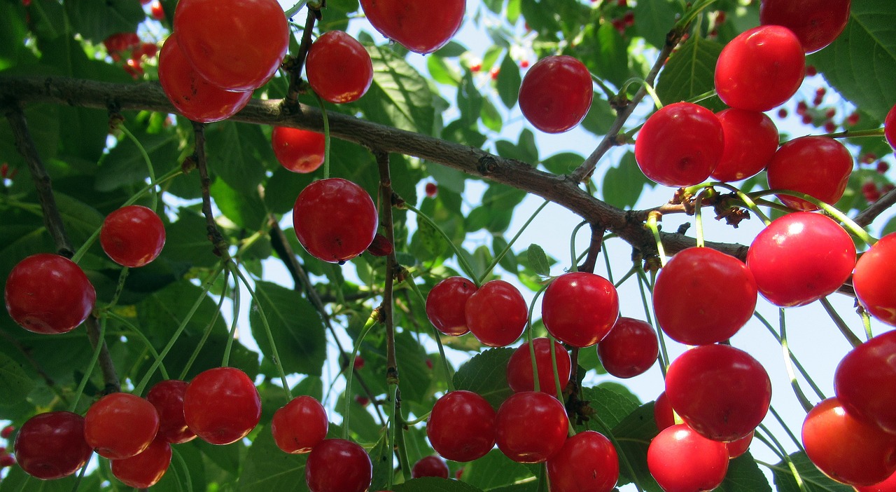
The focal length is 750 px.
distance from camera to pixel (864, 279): 13.5 cm.
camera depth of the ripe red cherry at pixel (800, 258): 14.2 cm.
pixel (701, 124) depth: 16.6 cm.
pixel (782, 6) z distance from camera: 18.3 cm.
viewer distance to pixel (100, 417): 17.9 cm.
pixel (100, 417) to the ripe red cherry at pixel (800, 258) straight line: 15.9 cm.
